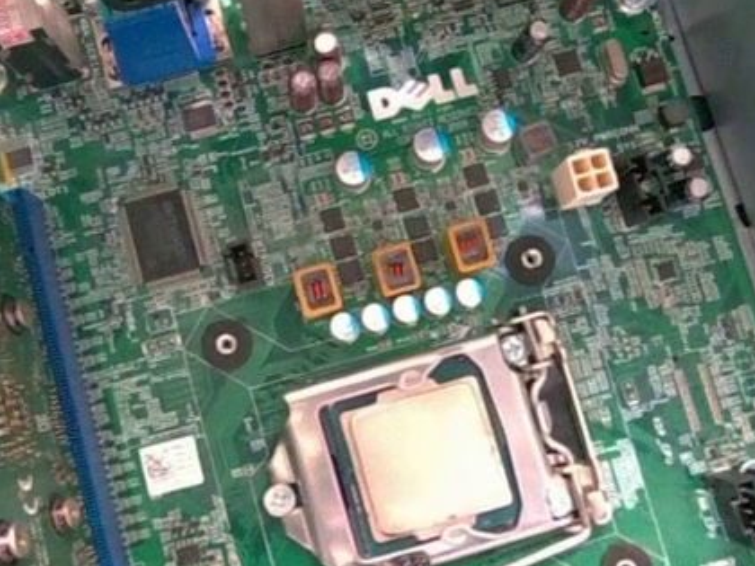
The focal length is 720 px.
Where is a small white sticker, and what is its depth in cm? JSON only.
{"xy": [173, 468], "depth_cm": 16.5}
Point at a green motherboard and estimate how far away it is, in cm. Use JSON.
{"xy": [202, 162], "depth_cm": 17.2}
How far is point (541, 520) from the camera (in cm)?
16.1
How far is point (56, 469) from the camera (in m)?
0.144
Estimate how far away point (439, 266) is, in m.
0.169
